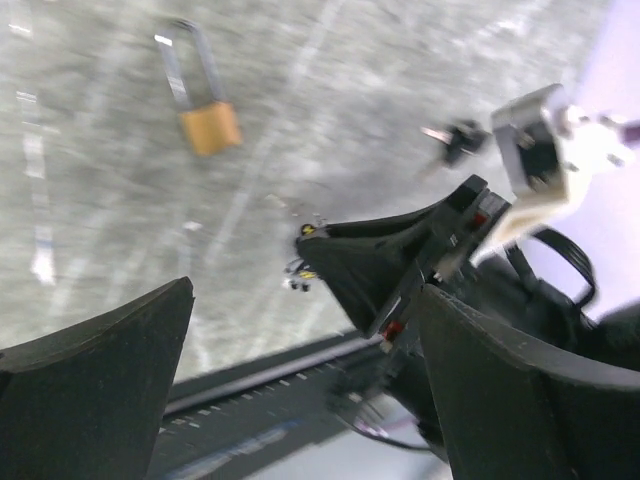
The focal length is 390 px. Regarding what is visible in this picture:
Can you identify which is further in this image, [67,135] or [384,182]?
[384,182]

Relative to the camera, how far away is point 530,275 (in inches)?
8.30

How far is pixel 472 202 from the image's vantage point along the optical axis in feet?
0.679

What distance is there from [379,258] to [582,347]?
4.23 inches

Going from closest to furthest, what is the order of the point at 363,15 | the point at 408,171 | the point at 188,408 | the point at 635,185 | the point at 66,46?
the point at 66,46 → the point at 363,15 → the point at 188,408 → the point at 408,171 → the point at 635,185

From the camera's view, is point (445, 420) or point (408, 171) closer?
point (445, 420)

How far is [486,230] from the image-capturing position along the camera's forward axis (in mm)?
188

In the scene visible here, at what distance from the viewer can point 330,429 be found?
472 mm

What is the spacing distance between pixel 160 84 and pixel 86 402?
19.0 centimetres

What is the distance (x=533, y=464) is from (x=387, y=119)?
0.303m

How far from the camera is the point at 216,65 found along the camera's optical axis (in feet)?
0.772

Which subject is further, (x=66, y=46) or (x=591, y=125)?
(x=66, y=46)

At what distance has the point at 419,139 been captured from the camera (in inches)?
14.57

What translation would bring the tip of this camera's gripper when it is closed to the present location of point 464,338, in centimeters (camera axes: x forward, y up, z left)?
(-5.0, -0.7, -4.3)

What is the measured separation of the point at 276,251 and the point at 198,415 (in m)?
0.160

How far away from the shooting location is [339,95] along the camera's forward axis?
0.296m

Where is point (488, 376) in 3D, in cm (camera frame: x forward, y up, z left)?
(8.6, -3.0, -3.7)

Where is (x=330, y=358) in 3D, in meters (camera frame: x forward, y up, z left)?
(0.425, -0.126, -0.013)

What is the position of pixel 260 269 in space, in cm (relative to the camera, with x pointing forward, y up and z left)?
(31.7, -2.2, 4.7)

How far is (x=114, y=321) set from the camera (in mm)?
99

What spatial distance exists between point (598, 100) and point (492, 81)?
0.246 metres

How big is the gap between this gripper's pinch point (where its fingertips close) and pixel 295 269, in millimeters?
191

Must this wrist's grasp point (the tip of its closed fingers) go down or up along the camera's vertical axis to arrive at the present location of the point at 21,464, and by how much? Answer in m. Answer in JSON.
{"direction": "down", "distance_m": 0.022}

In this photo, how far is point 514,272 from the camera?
8.37 inches

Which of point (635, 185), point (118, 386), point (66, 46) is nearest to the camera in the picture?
point (118, 386)

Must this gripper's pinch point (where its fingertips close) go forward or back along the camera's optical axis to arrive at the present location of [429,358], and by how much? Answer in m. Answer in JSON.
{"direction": "back", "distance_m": 0.019}

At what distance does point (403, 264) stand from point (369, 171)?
0.157 meters
